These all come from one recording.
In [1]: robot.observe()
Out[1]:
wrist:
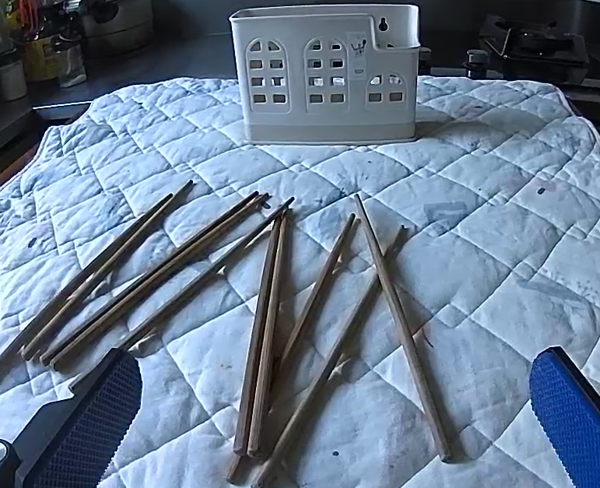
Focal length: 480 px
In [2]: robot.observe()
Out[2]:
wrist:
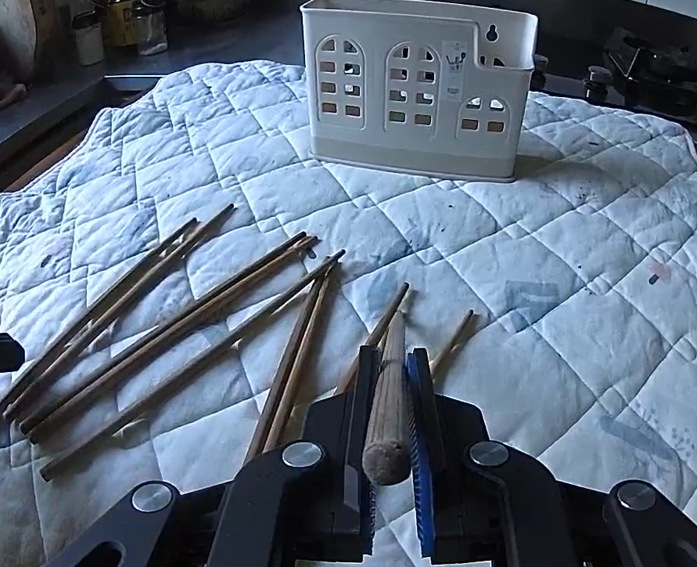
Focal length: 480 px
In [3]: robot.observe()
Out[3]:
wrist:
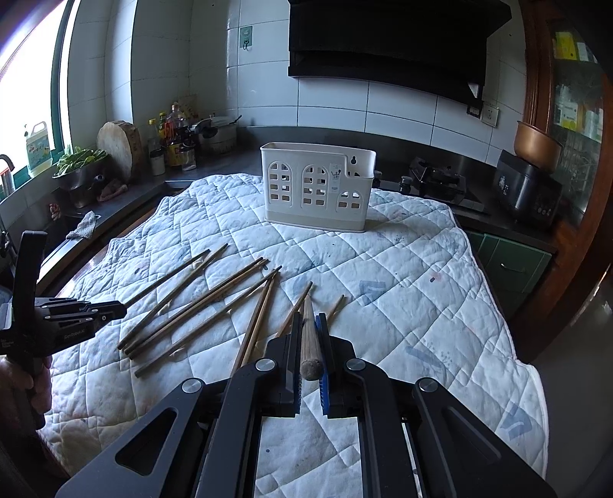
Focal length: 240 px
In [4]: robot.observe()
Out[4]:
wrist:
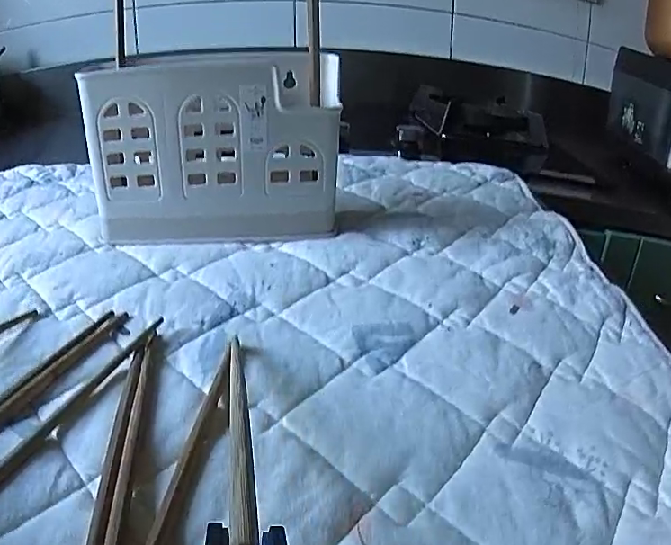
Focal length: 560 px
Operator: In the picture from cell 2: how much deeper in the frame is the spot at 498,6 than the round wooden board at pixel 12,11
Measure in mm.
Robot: 278 mm
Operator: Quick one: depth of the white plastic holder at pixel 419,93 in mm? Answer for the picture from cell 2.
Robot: 369 mm
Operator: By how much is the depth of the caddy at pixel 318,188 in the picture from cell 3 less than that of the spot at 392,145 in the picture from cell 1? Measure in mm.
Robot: 117 mm
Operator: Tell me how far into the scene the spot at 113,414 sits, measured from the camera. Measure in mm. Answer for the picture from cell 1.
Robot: 97 mm
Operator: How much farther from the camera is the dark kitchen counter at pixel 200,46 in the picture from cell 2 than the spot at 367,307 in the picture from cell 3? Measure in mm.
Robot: 551 mm
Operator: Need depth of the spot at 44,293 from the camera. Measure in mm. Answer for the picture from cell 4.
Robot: 348 mm
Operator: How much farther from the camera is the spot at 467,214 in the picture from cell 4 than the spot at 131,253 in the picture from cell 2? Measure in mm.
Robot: 175 mm
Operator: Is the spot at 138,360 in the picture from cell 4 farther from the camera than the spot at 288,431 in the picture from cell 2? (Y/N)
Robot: Y
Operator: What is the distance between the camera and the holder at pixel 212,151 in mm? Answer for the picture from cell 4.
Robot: 396 mm
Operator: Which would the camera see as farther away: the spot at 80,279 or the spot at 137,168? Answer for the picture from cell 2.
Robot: the spot at 137,168
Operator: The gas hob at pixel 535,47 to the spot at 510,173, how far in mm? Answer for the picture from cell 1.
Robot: 592 mm
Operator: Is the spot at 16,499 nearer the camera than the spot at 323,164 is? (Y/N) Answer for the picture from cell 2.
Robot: Y
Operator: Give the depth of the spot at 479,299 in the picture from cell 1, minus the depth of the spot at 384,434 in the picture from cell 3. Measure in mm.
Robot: 260 mm
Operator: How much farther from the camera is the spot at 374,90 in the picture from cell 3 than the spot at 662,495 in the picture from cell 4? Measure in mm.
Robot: 609 mm
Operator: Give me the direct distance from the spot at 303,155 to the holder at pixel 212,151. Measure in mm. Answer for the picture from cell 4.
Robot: 67 mm
